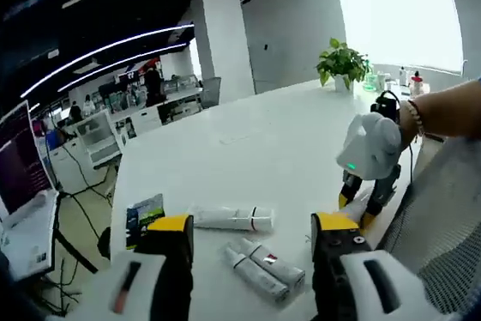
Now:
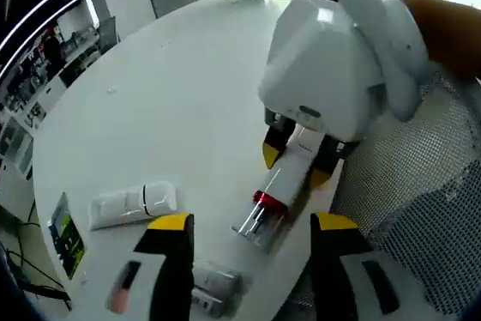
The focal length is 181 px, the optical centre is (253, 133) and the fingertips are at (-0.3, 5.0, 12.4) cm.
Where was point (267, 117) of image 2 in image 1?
[344, 177]
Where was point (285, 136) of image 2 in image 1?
[354, 190]
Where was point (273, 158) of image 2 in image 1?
[344, 203]
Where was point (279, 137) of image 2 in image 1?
[349, 190]
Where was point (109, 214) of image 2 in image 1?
[210, 218]
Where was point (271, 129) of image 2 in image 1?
[345, 185]
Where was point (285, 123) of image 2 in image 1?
[354, 181]
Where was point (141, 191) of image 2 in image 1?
[252, 210]
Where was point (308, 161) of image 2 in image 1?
[363, 207]
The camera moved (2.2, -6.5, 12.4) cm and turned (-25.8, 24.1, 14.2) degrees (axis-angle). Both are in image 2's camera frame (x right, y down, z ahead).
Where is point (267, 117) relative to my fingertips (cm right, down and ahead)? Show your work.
Same point in image 1: (344, 177)
Lens distortion: too large to triangulate
Depth ≈ 17.4 cm
Right of the camera = (x - centre x) * depth / focal length = (267 - 253) * 17.4 / 181 = 1.3 cm
Down from the camera = (y - centre y) * depth / focal length = (117 - 133) * 17.4 / 181 = -1.5 cm
Offset = (right, down, depth) - fingertips = (1.3, -1.5, 17.4) - (-0.3, 5.0, 12.4) = (1.6, -6.5, 5.0) cm
Would closing now pinch that exact spot? no
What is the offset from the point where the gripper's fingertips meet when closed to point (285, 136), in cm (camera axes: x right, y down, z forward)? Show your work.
Same point in image 1: (354, 190)
Lens distortion: too large to triangulate
Depth ≈ 18.2 cm
Right of the camera = (x - centre x) * depth / focal length = (285 - 253) * 18.2 / 181 = 3.2 cm
Down from the camera = (y - centre y) * depth / focal length = (136 - 133) * 18.2 / 181 = 0.3 cm
Offset = (right, down, depth) - fingertips = (3.2, 0.3, 18.2) - (-0.3, 5.0, 12.4) = (3.5, -4.7, 5.8) cm
Would closing now pinch that exact spot? no
